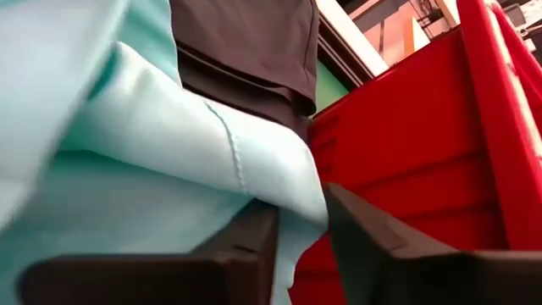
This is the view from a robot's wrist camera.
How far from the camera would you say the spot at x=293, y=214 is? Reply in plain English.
9.3 cm from the camera.
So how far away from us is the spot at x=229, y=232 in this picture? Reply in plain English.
Around 6.6 cm.
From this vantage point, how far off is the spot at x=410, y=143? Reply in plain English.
The spot at x=410, y=143 sits about 19.2 cm away.
